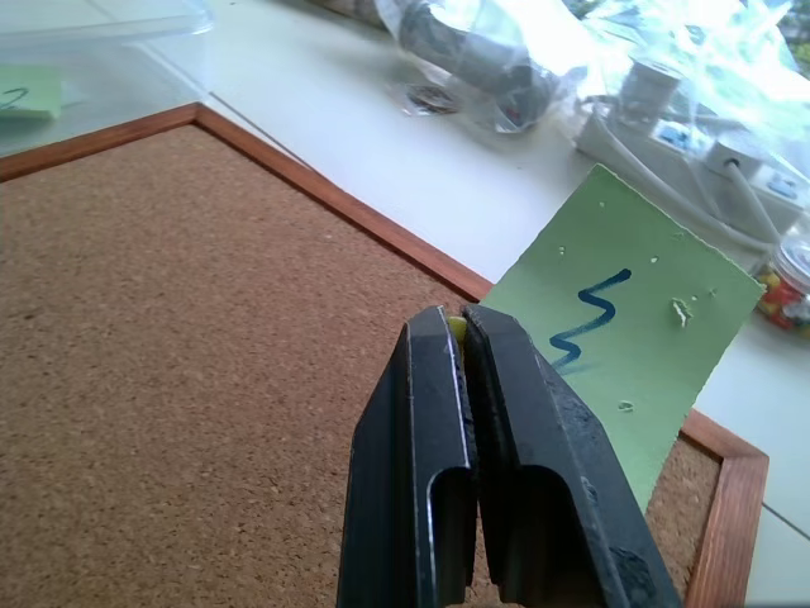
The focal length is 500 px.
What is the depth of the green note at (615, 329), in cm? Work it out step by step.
Physical span: about 5.2 cm
Edge pixels: (523, 256), (697, 393)
Span in pixels = sqrt((697 - 523)^2 + (393 - 256)^2) = 221 px
Distance = focal length * physical span / span in pixels = 500 * 5.2 / 221 = 11.8 cm
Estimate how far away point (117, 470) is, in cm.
16.8
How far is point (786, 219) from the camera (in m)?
0.28
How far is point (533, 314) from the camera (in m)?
0.12
